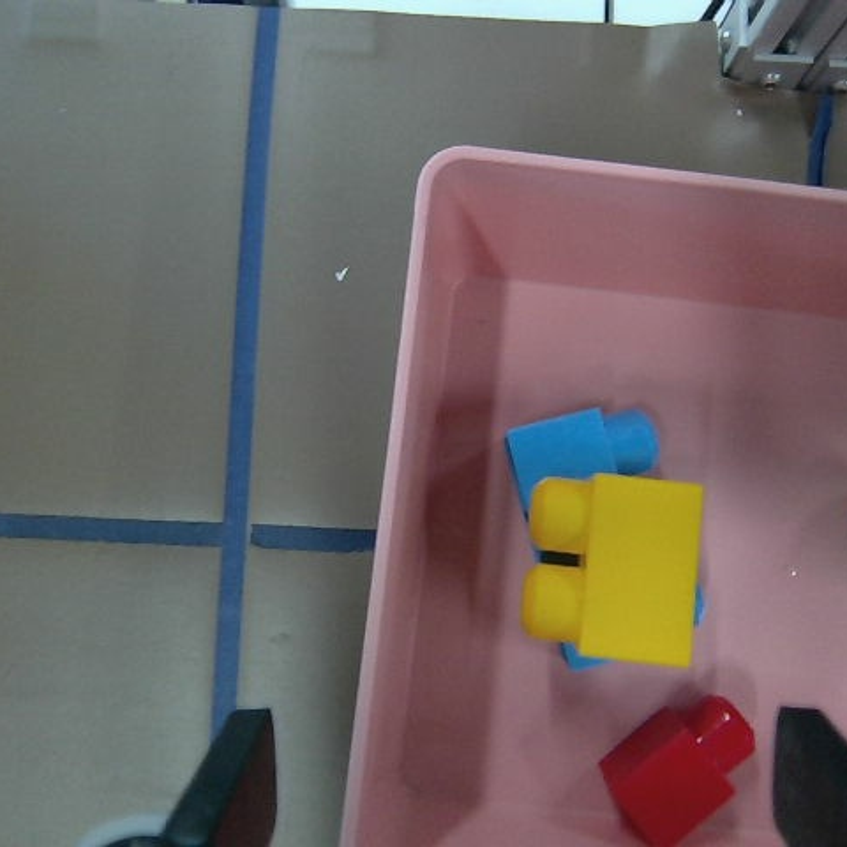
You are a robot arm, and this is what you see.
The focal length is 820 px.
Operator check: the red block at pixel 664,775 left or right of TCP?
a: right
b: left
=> a: right
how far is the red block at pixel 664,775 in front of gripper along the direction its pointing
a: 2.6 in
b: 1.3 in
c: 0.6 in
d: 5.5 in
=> d: 5.5 in
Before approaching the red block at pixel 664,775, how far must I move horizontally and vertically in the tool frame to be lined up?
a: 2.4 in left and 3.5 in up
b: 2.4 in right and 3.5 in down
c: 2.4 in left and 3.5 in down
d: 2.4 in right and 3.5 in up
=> b: 2.4 in right and 3.5 in down
